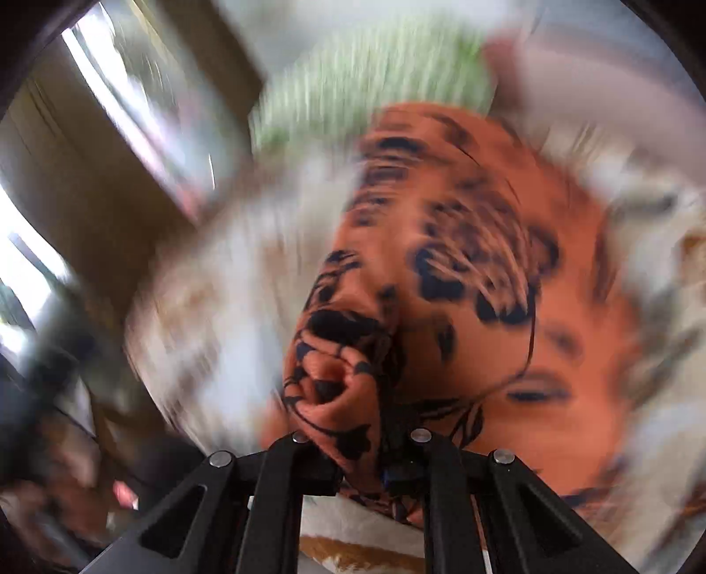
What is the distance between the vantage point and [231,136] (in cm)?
79.6

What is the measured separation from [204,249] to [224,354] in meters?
0.251

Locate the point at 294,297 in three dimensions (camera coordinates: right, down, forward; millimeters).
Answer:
(-60, -12, 249)

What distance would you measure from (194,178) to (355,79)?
0.706 meters

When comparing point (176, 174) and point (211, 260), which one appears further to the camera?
point (176, 174)

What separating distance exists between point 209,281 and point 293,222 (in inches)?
5.47

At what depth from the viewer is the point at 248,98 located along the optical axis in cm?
76.1

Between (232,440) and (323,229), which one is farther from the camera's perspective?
(323,229)

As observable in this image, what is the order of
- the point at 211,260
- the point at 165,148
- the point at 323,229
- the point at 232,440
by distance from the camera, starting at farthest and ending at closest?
the point at 165,148 > the point at 211,260 > the point at 323,229 > the point at 232,440

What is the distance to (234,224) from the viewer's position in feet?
1.304

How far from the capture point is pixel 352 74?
344 millimetres

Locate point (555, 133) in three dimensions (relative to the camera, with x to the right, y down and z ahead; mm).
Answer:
(316, -285, 283)

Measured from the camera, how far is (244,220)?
0.392 m

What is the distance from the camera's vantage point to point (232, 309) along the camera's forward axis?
0.875ft

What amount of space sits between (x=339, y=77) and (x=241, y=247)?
1.156ft

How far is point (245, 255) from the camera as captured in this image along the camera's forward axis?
32.8 centimetres

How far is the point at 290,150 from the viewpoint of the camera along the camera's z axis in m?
0.497

